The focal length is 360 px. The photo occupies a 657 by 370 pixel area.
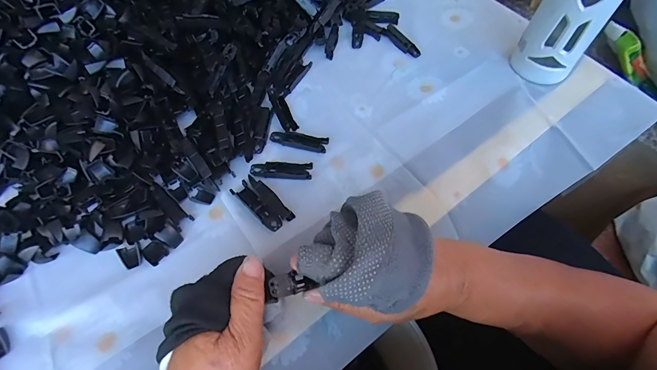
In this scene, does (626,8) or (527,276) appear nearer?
(527,276)

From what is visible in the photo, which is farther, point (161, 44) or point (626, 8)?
point (626, 8)

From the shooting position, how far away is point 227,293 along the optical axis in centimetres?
22.9

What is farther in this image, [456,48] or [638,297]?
[456,48]

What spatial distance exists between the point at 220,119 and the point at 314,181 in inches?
4.79

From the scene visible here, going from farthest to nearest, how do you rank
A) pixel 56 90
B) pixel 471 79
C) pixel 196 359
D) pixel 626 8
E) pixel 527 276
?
1. pixel 626 8
2. pixel 471 79
3. pixel 56 90
4. pixel 527 276
5. pixel 196 359

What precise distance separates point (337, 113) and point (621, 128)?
1.101 ft

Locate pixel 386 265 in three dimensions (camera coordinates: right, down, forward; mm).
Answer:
(37, 51, 231)

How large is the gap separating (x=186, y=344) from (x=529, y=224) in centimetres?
34.9

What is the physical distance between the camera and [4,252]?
0.325 m

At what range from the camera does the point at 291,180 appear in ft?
1.240

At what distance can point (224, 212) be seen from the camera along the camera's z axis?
36.3 centimetres

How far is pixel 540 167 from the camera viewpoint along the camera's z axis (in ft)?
1.331

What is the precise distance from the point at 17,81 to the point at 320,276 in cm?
38.0

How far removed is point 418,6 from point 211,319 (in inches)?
19.54

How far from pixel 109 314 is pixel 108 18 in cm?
32.3

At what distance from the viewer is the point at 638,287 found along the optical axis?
300 millimetres

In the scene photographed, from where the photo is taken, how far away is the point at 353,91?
0.444 m

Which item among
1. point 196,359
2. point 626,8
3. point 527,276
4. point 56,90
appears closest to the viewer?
point 196,359

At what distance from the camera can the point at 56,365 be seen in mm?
291

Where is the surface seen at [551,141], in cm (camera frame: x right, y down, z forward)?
(25.5, -5.0, 41.2)

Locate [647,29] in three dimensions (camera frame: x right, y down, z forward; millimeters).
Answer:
(476, -232, 538)

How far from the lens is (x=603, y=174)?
0.584 m
